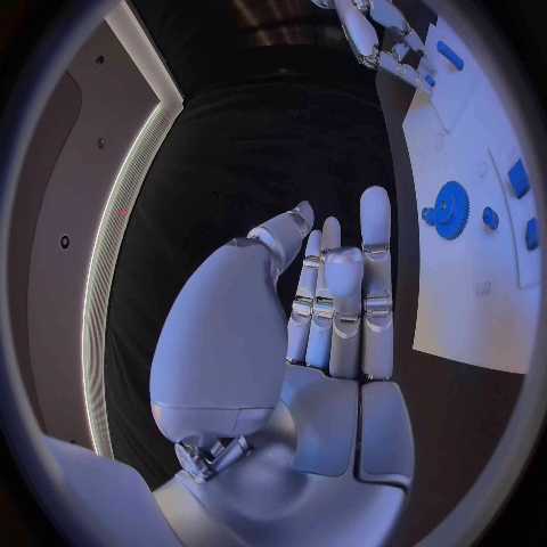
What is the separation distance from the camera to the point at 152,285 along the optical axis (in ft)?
2.450

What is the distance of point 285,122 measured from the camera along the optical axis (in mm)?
747

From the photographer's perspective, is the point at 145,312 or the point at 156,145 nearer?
the point at 145,312

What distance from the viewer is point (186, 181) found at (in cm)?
83.6

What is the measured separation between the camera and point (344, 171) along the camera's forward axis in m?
0.615

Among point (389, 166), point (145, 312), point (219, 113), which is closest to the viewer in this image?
point (389, 166)

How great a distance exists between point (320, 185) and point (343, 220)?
0.554 ft

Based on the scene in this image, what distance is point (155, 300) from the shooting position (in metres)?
0.723

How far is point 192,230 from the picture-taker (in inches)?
29.21

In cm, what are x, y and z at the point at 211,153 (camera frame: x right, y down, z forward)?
(-41.6, -62.7, 83.3)

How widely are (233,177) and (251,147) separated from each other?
186mm

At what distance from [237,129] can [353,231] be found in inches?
34.66

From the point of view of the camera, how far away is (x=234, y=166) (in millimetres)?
757

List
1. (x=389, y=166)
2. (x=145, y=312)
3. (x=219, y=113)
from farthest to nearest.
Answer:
(x=219, y=113) > (x=145, y=312) > (x=389, y=166)

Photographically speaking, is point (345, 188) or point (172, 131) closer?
point (345, 188)

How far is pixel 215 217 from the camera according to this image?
719 mm

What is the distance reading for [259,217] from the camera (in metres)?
0.664

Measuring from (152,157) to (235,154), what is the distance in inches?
42.87

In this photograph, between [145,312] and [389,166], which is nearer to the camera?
[389,166]

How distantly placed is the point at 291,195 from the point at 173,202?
2.477 feet

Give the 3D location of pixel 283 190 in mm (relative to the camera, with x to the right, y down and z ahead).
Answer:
(35, -302, 662)

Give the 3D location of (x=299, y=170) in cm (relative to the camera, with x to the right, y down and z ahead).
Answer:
(11.2, -39.4, 66.6)

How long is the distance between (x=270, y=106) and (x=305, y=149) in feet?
1.502
